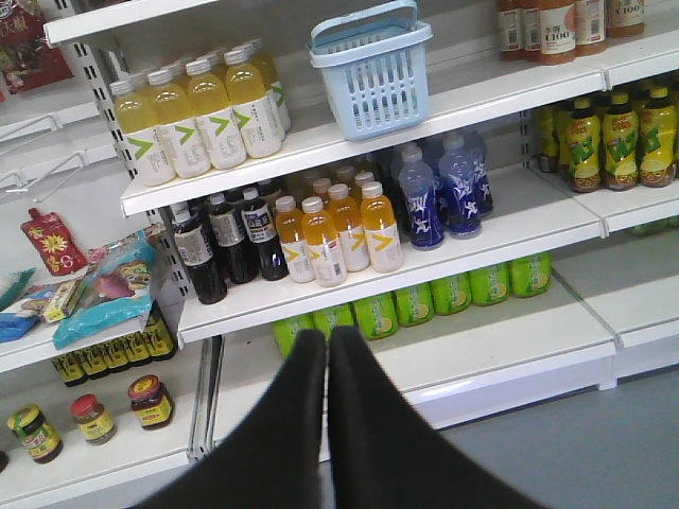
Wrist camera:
Question: Which one's further back, the spot at pixel (x=563, y=288) or the spot at pixel (x=73, y=303)? Answer in a sentence.
Answer: The spot at pixel (x=563, y=288) lies farther out.

Question: What is the distance between the camera and the spot at pixel (x=228, y=440), in inches? No need to be exact. Answer in a sentence.
Answer: It's about 3 inches away.

Question: The spot at pixel (x=230, y=39) and the spot at pixel (x=44, y=387): how much farther off is the second one, in inches? No need to be exact. Tell me briefly.
Answer: 10 inches more distance.

Question: distance from camera to the spot at pixel (x=405, y=225), in inches? No need to be exact. Answer in a sentence.
Answer: It's about 46 inches away.

